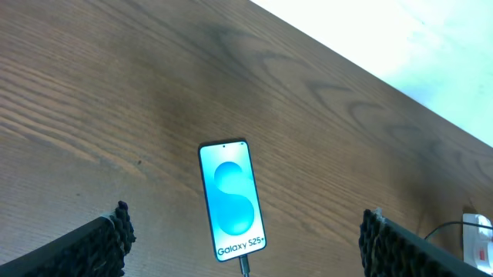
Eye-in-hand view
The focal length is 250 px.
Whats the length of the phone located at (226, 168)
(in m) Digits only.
0.158

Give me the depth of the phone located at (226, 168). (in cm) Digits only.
35.5

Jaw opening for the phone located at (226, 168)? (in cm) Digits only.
7.5

